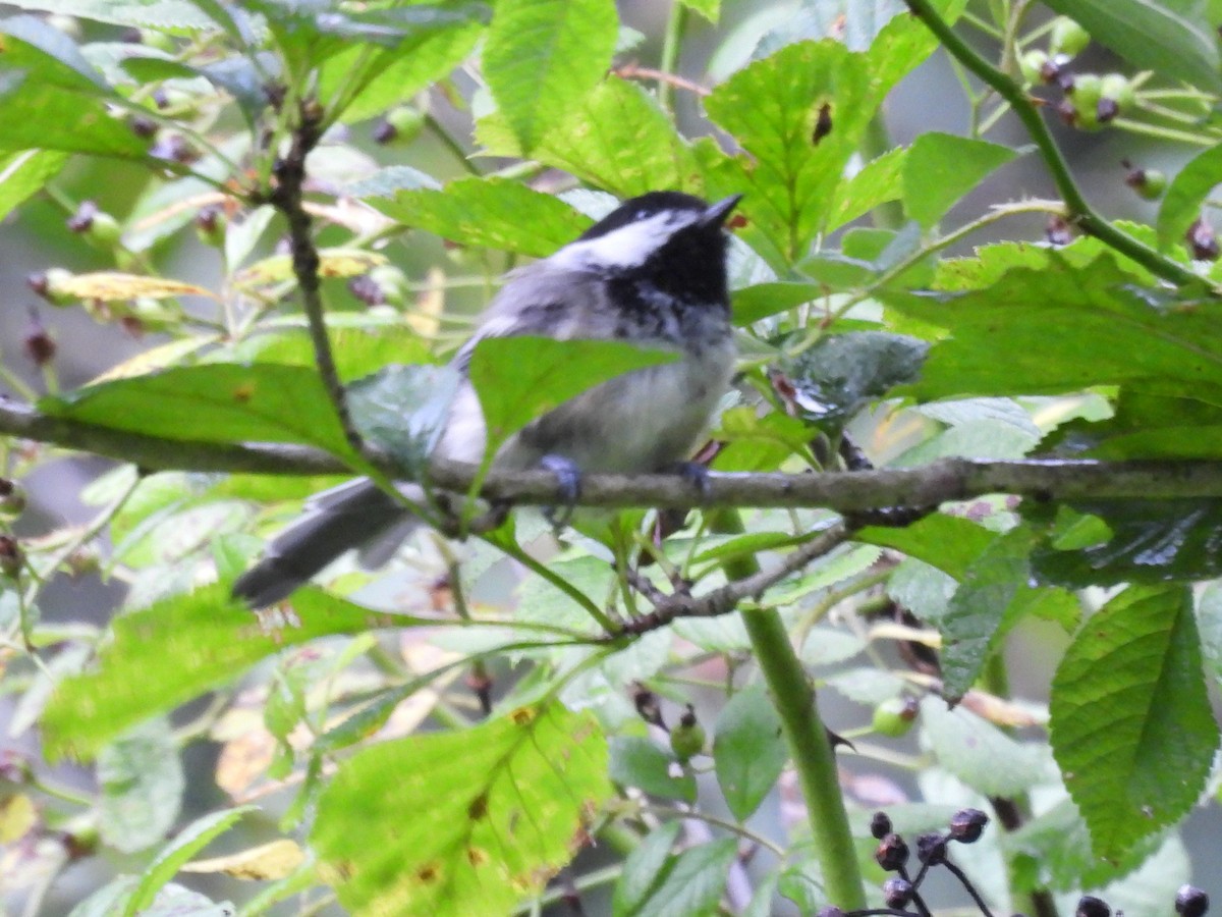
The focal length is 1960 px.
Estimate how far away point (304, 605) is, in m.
0.33
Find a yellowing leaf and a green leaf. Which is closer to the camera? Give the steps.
Yellowing leaf: at (126, 287), depth ~ 45.4 cm
Green leaf: at (182, 661), depth ~ 31.6 cm
Comparison: 31.6 < 45.4
Answer: green leaf
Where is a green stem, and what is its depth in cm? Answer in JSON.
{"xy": [804, 740], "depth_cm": 38.3}
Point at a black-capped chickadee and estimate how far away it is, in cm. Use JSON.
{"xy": [597, 426], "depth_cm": 43.2}
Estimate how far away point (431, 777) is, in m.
0.35
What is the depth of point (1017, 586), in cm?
33.1
